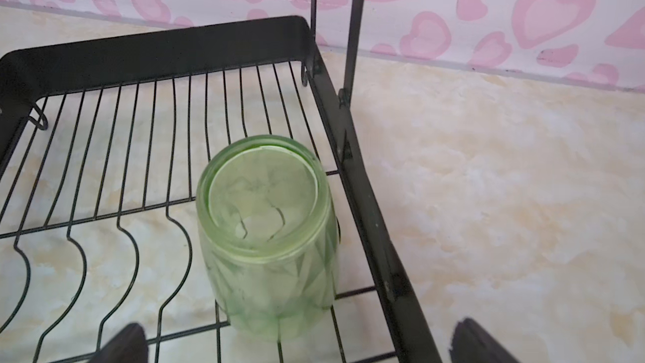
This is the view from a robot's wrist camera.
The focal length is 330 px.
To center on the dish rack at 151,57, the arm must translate left.
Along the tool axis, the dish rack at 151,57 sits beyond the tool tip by 27 cm.
